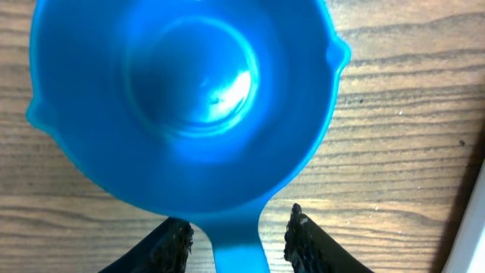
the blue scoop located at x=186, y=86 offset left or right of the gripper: 25 mm to the left
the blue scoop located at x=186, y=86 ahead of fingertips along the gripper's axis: 38 mm
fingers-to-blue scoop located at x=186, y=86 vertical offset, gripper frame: 44 mm up
